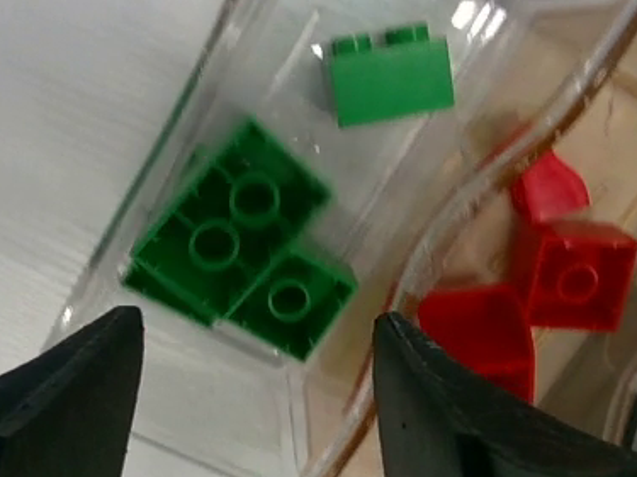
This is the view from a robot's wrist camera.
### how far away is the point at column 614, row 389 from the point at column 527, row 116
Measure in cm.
9.0 centimeters

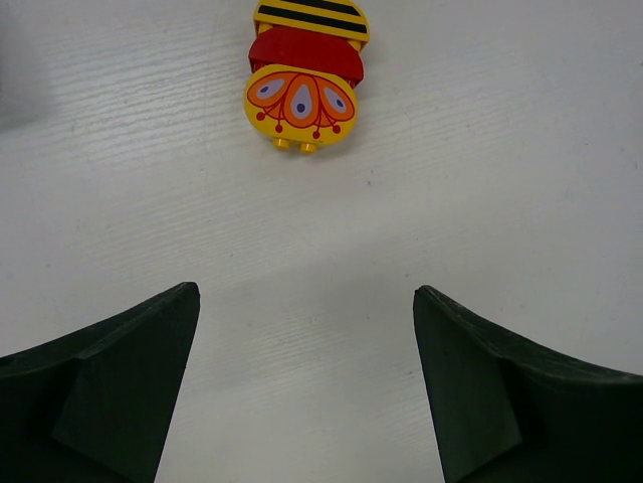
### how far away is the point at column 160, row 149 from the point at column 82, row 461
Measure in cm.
19.5 centimeters

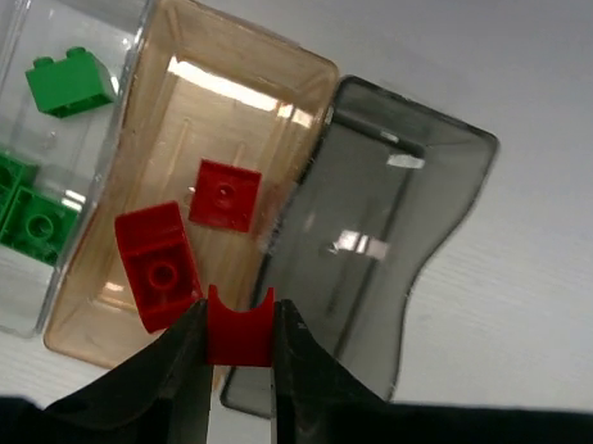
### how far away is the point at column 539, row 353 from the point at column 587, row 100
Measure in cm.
15.6 centimeters

